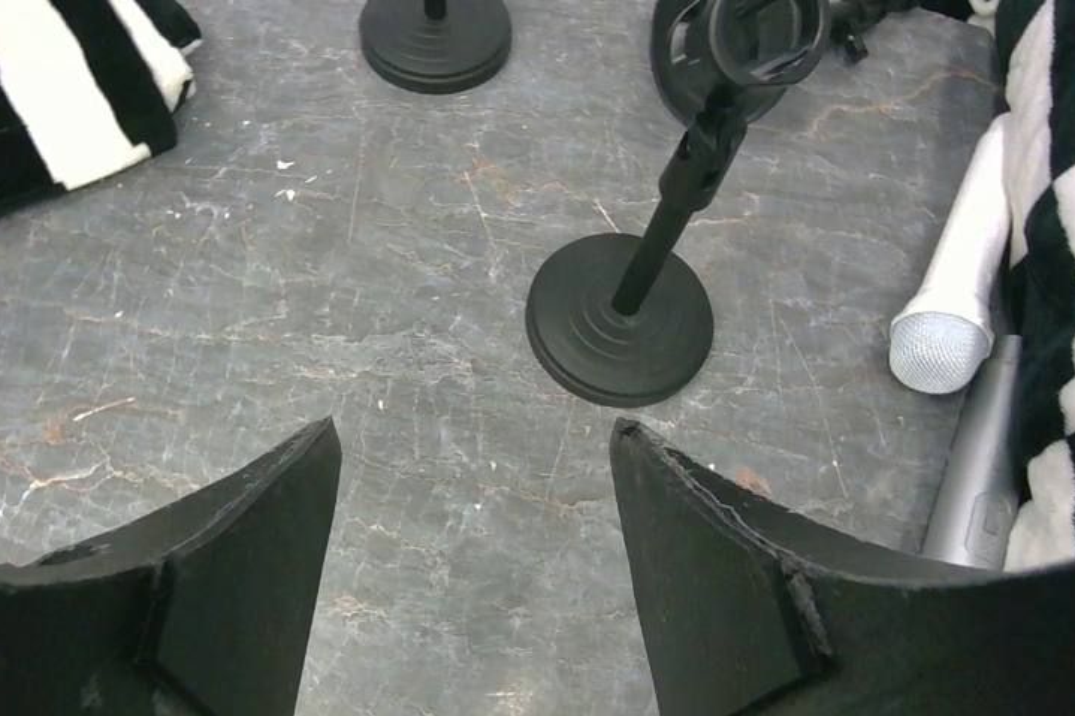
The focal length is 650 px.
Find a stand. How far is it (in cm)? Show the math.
Pixel: (434, 41)
Opposite edges: (362, 47), (509, 47)
Apparent span = 509 − 362 = 147 px
True span ≈ 10.4 cm
Depth = focal length × true span ÷ apparent span = 650 × 10.4 ÷ 147 = 46.0 cm
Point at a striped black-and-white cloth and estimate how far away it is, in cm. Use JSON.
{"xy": [20, 93], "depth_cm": 40.3}
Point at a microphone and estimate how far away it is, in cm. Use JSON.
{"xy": [939, 329], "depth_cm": 35.8}
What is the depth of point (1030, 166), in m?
0.36
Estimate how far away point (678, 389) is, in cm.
37.2
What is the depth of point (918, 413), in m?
0.38
